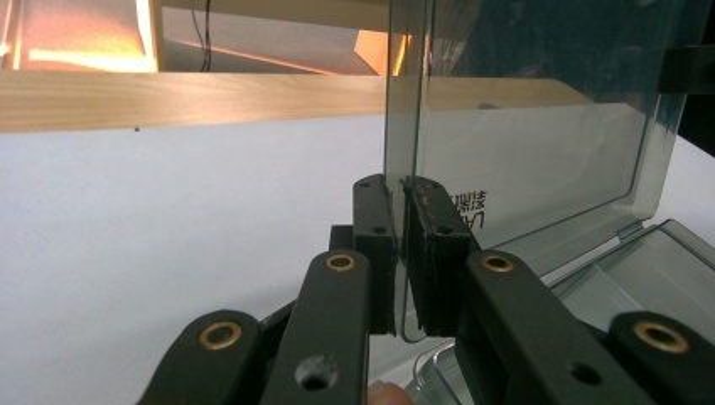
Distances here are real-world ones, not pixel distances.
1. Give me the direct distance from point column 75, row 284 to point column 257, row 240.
About 2.7 inches
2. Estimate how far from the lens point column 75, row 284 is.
About 5.1 inches
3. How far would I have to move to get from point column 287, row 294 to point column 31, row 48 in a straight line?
About 72.3 inches
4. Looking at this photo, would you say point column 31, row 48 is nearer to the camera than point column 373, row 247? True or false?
False
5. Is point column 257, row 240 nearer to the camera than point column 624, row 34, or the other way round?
Point column 257, row 240
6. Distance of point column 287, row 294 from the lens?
About 6.0 inches
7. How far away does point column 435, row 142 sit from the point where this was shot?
About 5.6 inches
